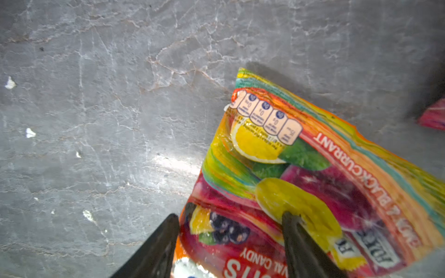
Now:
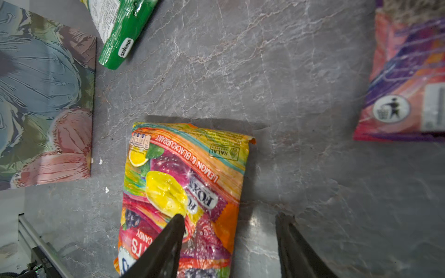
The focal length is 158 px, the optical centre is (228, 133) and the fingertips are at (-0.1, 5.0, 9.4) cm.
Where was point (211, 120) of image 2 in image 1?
[257, 66]
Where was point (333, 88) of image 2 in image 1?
[412, 69]
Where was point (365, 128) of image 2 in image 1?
[434, 116]
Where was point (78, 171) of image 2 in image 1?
out of view
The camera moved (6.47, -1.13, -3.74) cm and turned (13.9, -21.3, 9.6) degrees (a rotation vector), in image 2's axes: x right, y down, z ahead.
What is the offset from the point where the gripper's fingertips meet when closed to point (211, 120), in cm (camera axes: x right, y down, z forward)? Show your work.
Same point in image 1: (257, 66)
Lens distortion: small
Corrected for the turn = (257, 66) rotated by (-13.9, 21.3, -9.6) degrees = (310, 93)
Disparity in x = 310 - 211 = 99 px
Pixels from centre = 310 - 228 = 82 px
Depth = (focal length * move right - pixels from centre * move ahead) / disparity = (158 * 6.47 - 82 * (-3.74)) / 99 = (1022.26 - (-306.68)) / 99 = 1328.94 / 99 = 13.4 cm
Right of the camera = (x - centre x) * depth / focal length = (211 - 228) * 13.4 / 158 = -1.4 cm
Down from the camera = (y - centre y) * depth / focal length = (120 - 133) * 13.4 / 158 = -1.1 cm
Offset = (right, down, depth) - fingertips = (-1.4, -1.1, 13.4) - (-0.1, 5.0, 9.4) = (-1.3, -6.1, 4.0) cm
Would the fingertips close on that exact spot? no
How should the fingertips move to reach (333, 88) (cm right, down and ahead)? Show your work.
Same point in image 1: (412, 69)
Lens distortion: small
Corrected for the turn = (412, 69) rotated by (-13.9, 21.3, -9.6) degrees = (587, 24)
Disparity in x = 587 - 333 = 254 px
Pixels from centre = 587 - 228 = 359 px
Depth = (focal length * move right - pixels from centre * move ahead) / disparity = (158 * 6.47 - 359 * (-3.74)) / 254 = (1022.26 - (-1342.66)) / 254 = 2364.92 / 254 = 9.3 cm
Right of the camera = (x - centre x) * depth / focal length = (333 - 228) * 9.3 / 158 = 6.2 cm
Down from the camera = (y - centre y) * depth / focal length = (88 - 133) * 9.3 / 158 = -2.6 cm
Offset = (right, down, depth) - fingertips = (6.2, -2.6, 9.3) - (-0.1, 5.0, 9.4) = (6.3, -7.6, -0.1) cm
Would the fingertips close on that exact spot? no
